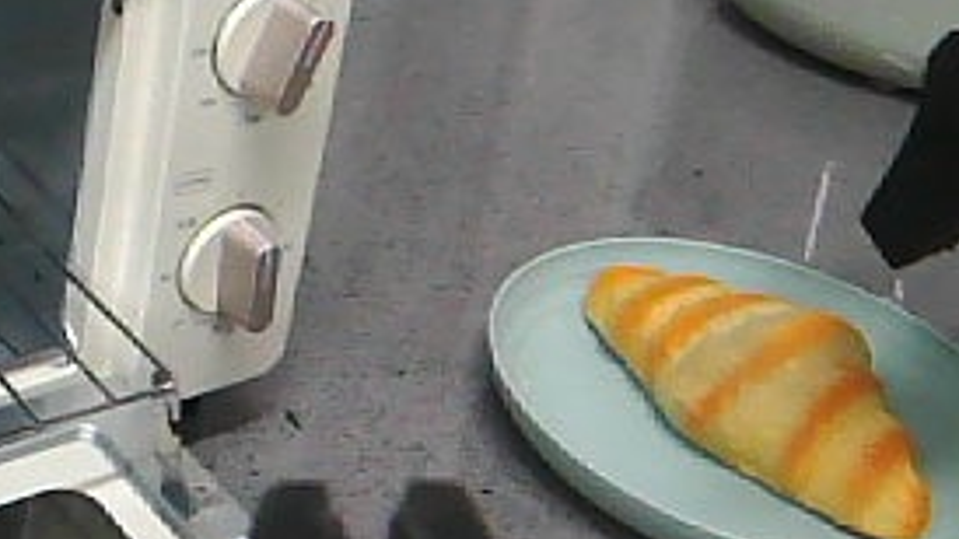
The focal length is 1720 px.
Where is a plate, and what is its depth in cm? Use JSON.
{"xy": [575, 400], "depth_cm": 61.1}
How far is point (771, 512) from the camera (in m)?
0.575
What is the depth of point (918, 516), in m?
0.570
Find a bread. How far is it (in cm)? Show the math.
Pixel: (764, 379)
Endpoints: (591, 284), (919, 464)
Size in the image = √((919 - 591)² + (464 - 284)²) = 374 px
Real size ≈ 13.9 cm
Distance = focal length × real size / size in the image = 1720 × 13.9 / 374 = 63.9 cm
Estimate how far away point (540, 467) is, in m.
0.580
